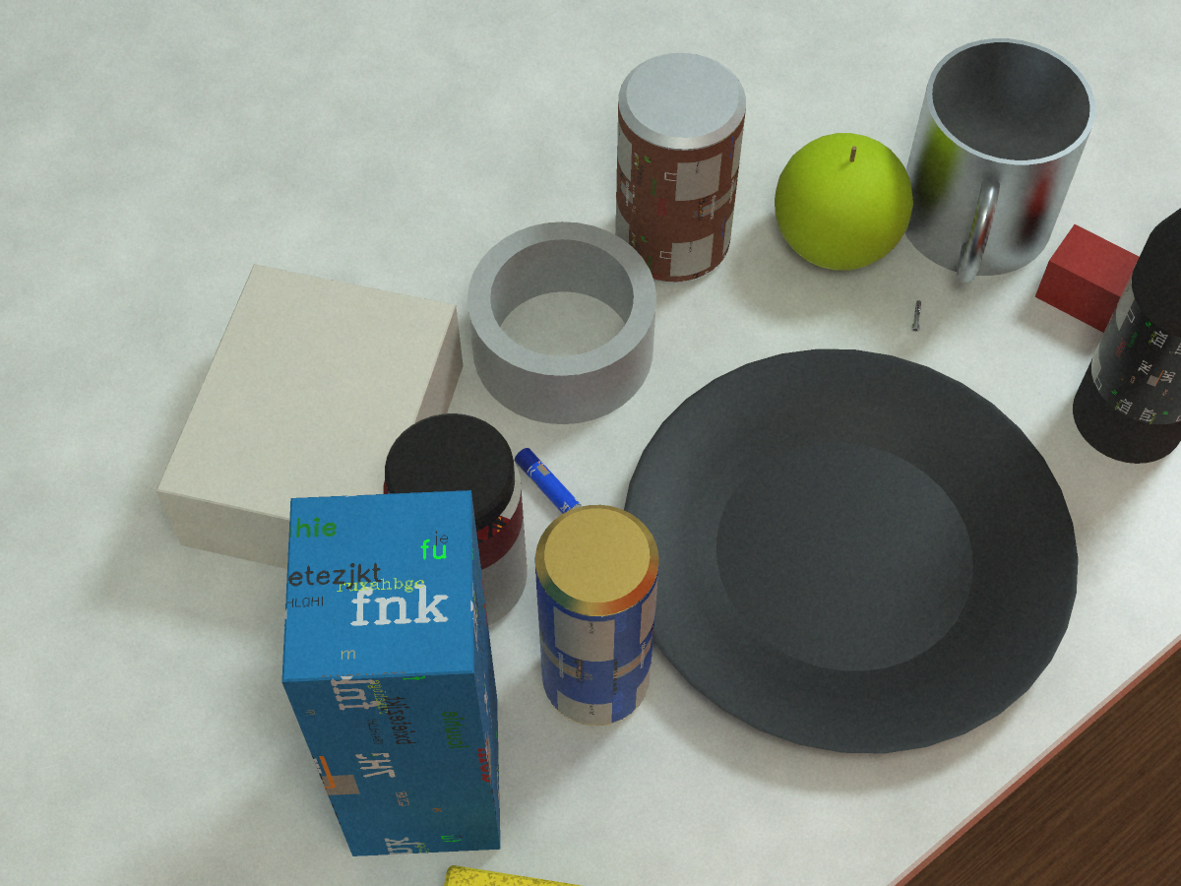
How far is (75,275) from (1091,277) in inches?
22.36

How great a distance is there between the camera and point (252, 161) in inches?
39.20

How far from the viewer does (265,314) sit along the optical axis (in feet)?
2.843

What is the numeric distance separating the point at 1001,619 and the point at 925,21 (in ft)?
1.372

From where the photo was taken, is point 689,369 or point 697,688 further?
point 689,369

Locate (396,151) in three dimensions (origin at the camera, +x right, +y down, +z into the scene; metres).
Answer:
(-0.116, -0.174, 1.000)

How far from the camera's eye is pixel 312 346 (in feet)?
2.810

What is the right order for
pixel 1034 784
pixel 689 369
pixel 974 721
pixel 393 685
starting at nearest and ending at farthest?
pixel 393 685 → pixel 974 721 → pixel 689 369 → pixel 1034 784

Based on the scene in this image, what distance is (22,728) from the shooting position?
813 millimetres

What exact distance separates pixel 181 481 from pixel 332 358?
0.099 metres

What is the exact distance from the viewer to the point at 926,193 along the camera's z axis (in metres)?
0.924

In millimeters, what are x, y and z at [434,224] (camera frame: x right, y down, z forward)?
(-91, -127, 971)

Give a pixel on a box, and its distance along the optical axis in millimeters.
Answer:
[303,407], 838 millimeters

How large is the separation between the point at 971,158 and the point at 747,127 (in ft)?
0.572

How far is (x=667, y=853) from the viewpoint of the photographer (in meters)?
0.782

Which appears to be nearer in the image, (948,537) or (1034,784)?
(948,537)

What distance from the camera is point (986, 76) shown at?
3.073ft

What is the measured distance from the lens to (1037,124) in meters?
0.952
